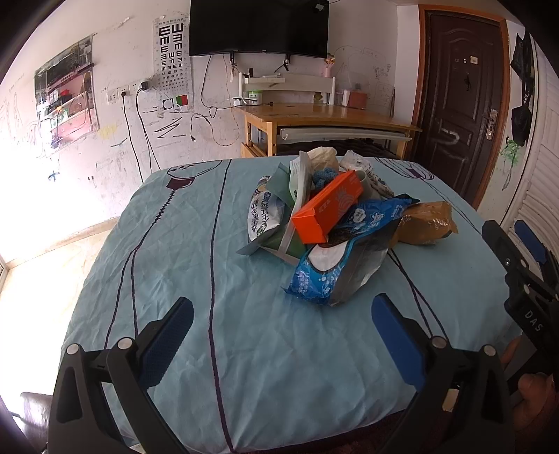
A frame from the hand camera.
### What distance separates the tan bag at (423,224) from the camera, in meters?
0.19m

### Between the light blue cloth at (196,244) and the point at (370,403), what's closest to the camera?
the point at (370,403)

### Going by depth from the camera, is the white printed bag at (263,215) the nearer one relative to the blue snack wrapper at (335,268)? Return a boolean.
false

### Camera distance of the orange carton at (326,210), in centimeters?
16cm

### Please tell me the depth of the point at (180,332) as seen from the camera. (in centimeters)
9cm

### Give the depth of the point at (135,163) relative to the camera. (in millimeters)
1201mm

